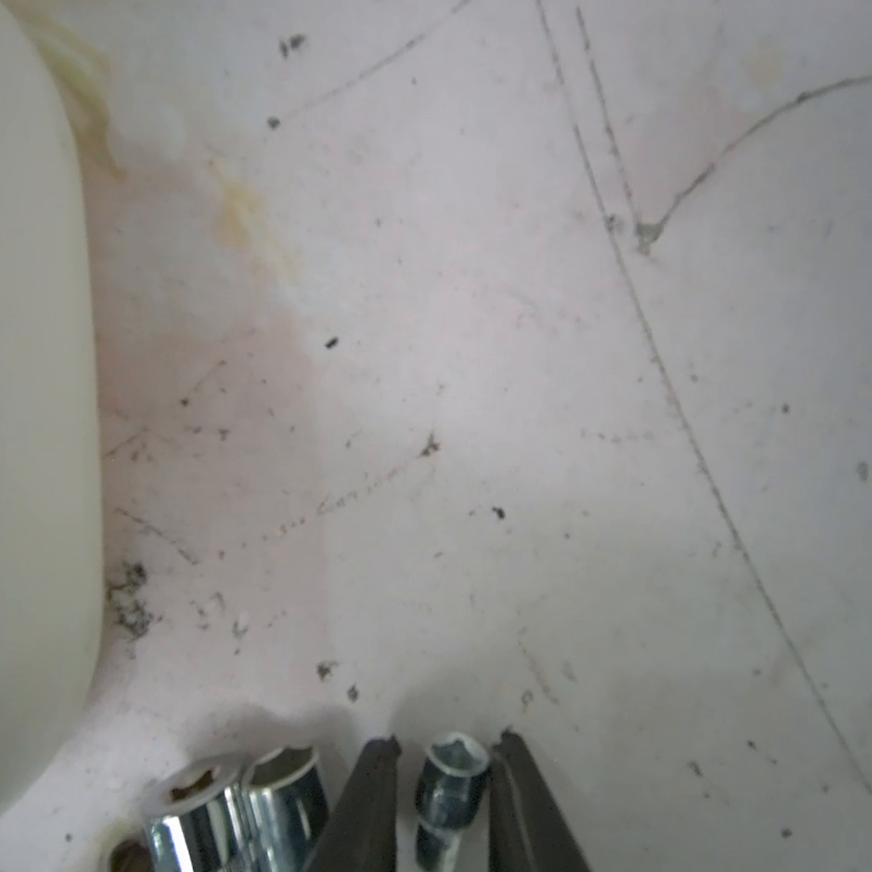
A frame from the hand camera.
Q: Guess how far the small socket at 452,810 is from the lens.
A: Roughly 9.3cm.
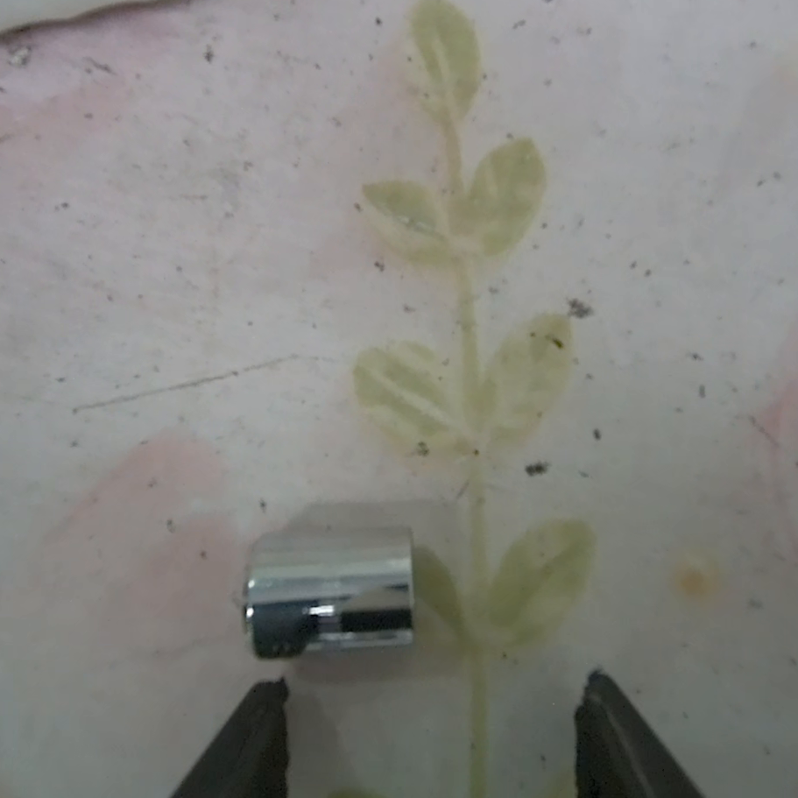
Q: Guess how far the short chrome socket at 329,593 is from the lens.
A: Roughly 9.6cm.
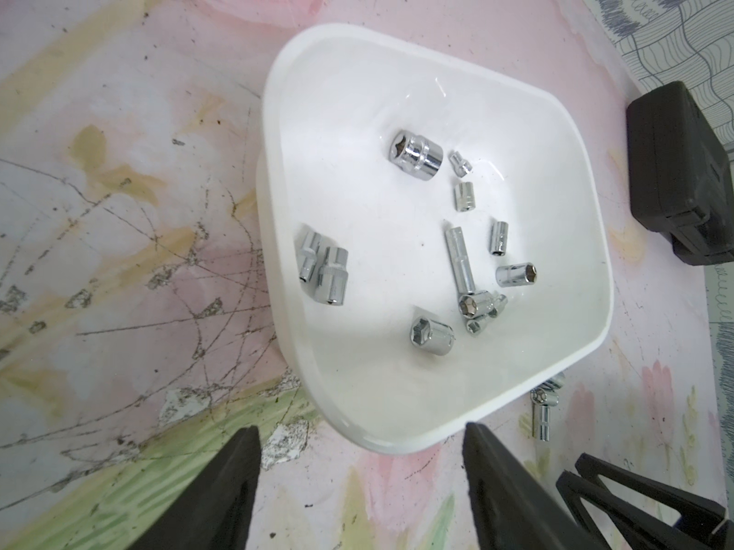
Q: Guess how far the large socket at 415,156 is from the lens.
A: Roughly 20.5cm.
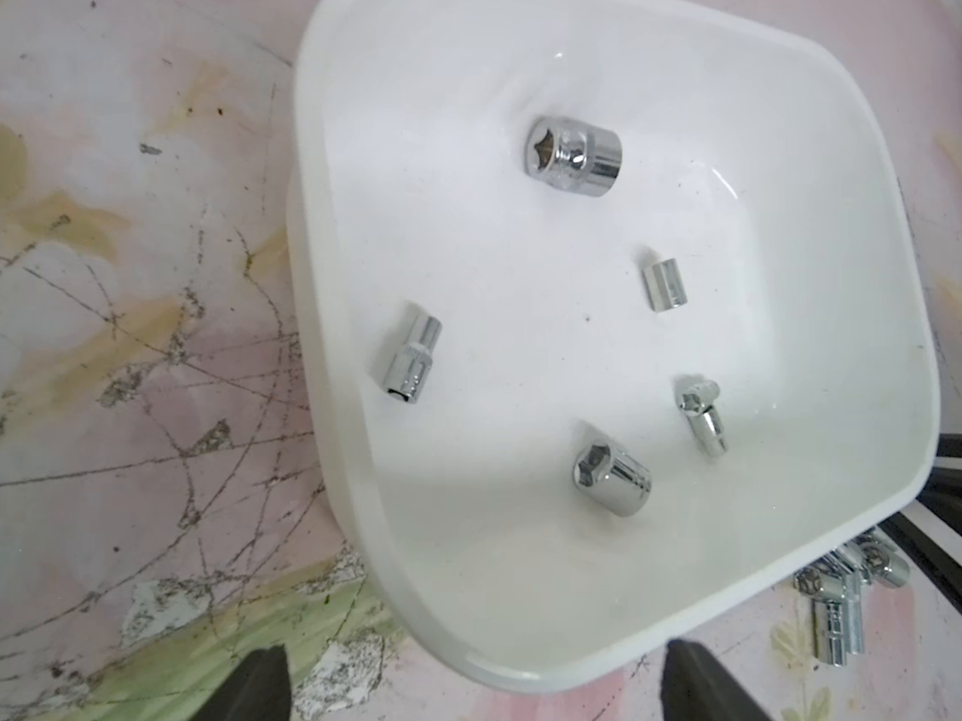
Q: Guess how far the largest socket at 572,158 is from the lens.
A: Roughly 21.2cm.
